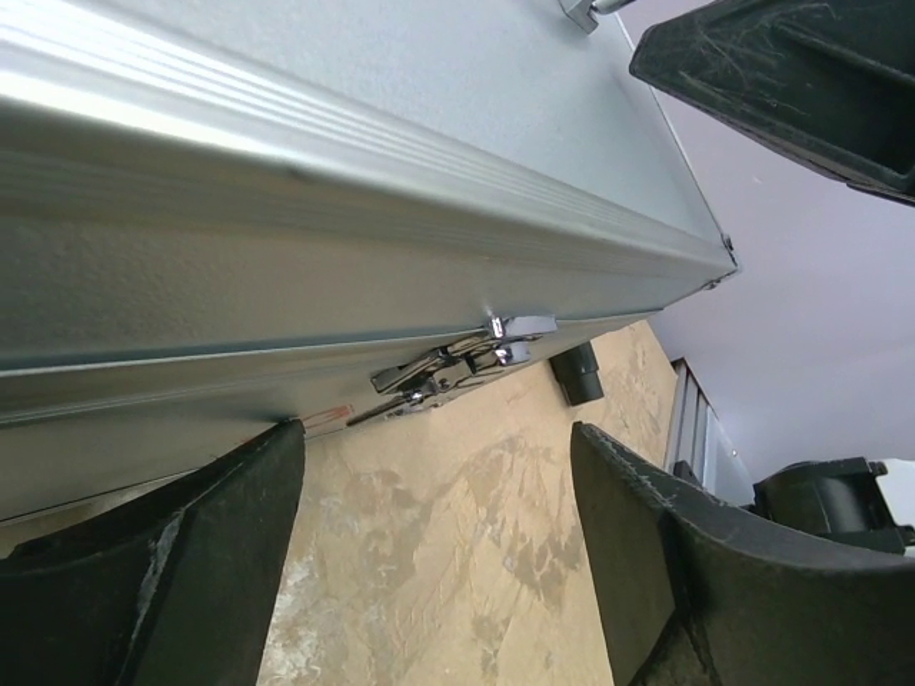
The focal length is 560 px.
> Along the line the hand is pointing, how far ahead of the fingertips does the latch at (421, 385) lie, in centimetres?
roughly 1.5 centimetres
